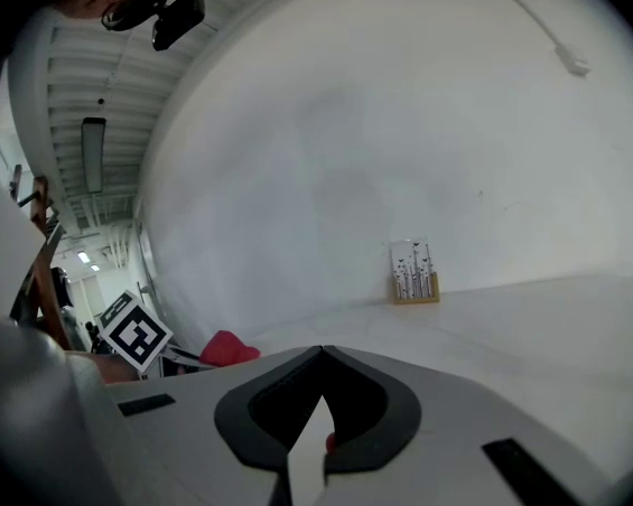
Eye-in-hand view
(1) Is the separation between the surface at (300, 209) and the camera under 0.9 meters? Return a boolean.
Solution: True
(2) So which is further, the surface at (354, 245) or the surface at (411, 317)? Tell me briefly.
Solution: Probably the surface at (354, 245).
(3) Depth of the surface at (220, 225) from the viewer? (Unit: meters) Tell me briefly.
Solution: Roughly 0.665 meters.
(4) the surface at (427, 184) further than 0.22 meters from cam
Return a boolean.
Solution: True
(5) From this vantage point, how far off is the surface at (323, 290)? (Unit: meters) Tell me briefly.
Solution: Depth: 0.494 meters.
(6) What's the spatial distance between the surface at (300, 209) and the surface at (279, 368)? (Unit: meters) Tell me briefly.
Solution: Around 0.446 meters.
(7) the depth at the surface at (279, 368)? (Unit: meters) Tell me briefly.
Solution: Roughly 0.073 meters.
